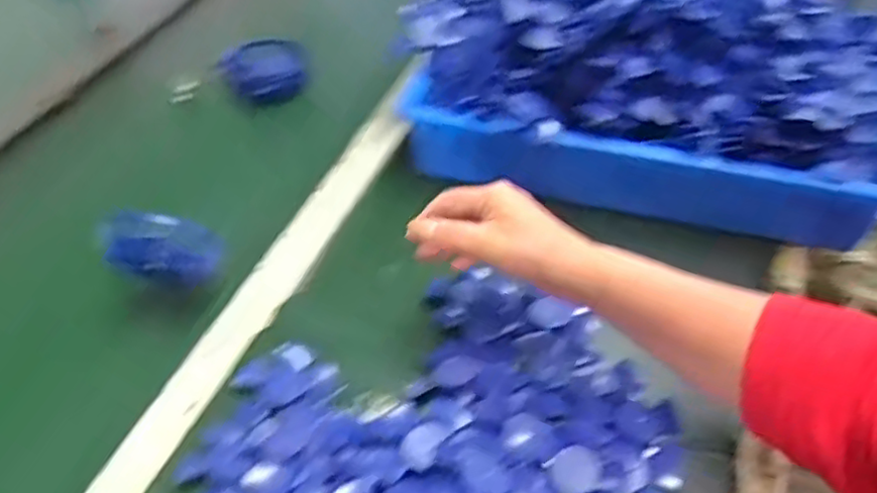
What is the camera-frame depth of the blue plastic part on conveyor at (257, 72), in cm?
79.5
